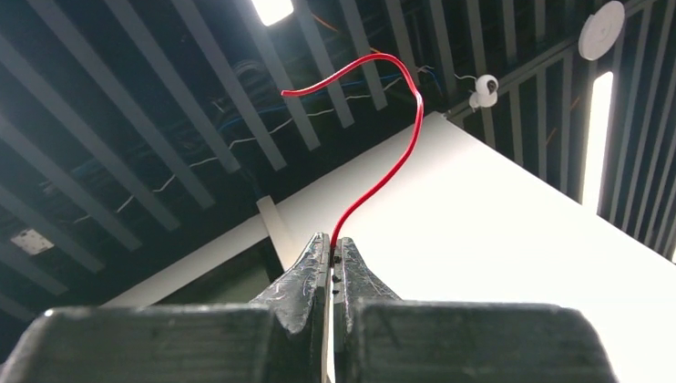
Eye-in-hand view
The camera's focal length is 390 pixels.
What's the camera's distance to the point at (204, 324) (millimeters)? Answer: Somewhere near 34 mm.
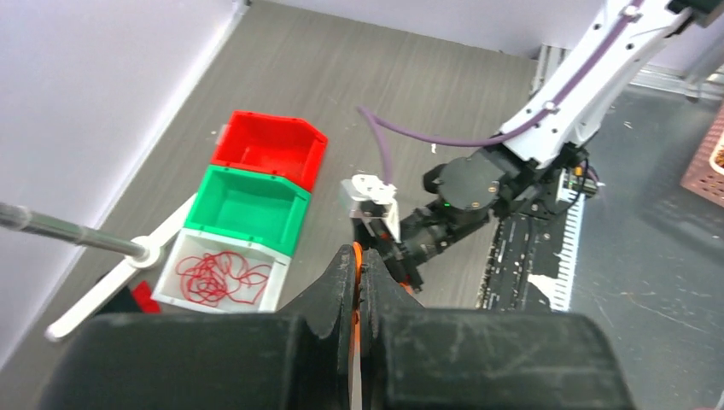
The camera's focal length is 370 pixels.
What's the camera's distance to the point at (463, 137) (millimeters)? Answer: Somewhere near 731 mm.
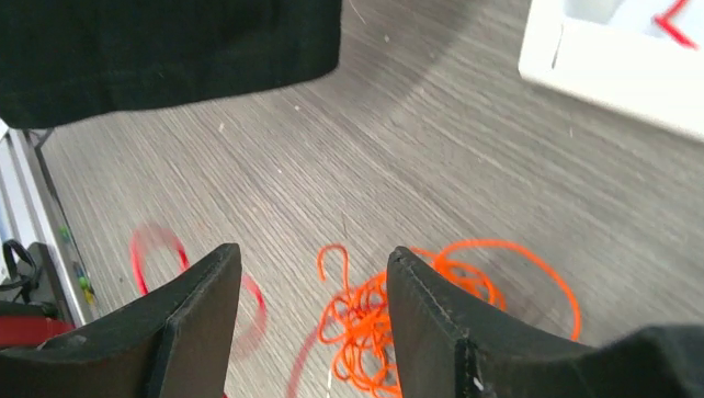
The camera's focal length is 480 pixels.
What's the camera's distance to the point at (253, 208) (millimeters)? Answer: Somewhere near 310 mm.
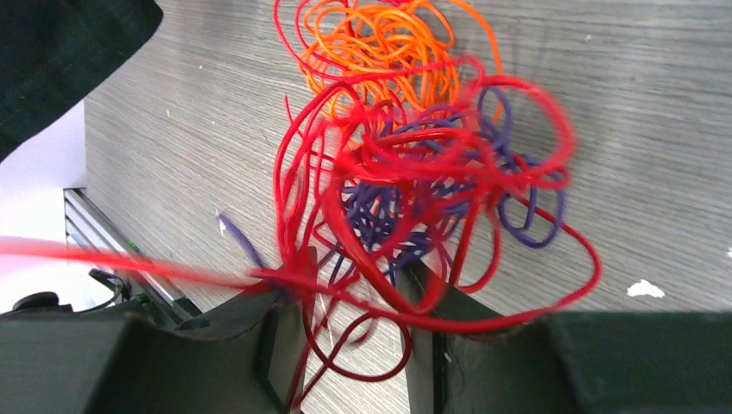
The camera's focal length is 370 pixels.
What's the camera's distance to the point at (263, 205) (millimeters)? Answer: Somewhere near 272 mm.
